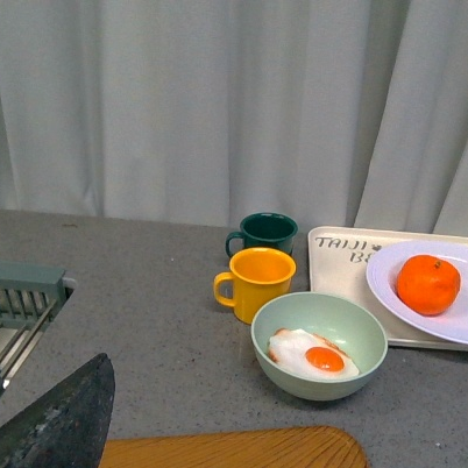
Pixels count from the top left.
Along the line the hand is pointing, how far ahead of the fingertips does the pale green bowl at (x=333, y=317) lie? Give it in millimetres.
350 mm.
Sideways adjustment for the pale green bowl at (x=333, y=317)? Give it in millimetres.
Right by 70 mm.
